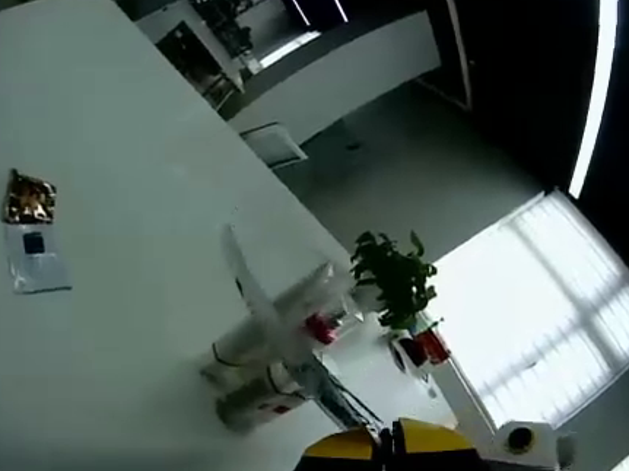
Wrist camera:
From where the camera stands, is the pale bottle at pixel (x=251, y=401) or the potted plant at pixel (x=397, y=282) closer?
Answer: pale bottle
Report the depth value at the surface at (x=489, y=183). In millimetres, please. A rough figure will do. Just the number.
Answer: 2663
Checking: how far is the surface at (x=221, y=43) from my camera right now (millimetres)? A rough figure will do. Just the number.
Answer: 3012
Camera-to-surface at (x=269, y=50) range (millimetres)? A rough figure will do. Just the number.
Answer: 5279
How far is it from the pale bottle at pixel (x=251, y=401) over to the surface at (x=285, y=175) (millimetres)? A rough figure will do. Just the number.
Answer: 3765
Find out if the surface at (x=285, y=175) is farther than 2000 mm from the camera
Answer yes or no.
Answer: yes
Report the point-to-point distance between the surface at (x=221, y=43) and the potted plant at pixel (x=397, y=282). In millimetres, please. A rough figure will do. Just the number.
Answer: 3479
distance from camera to the surface at (x=148, y=102) (millimetres)? A rough figure will do. Just the number.
Answer: 552
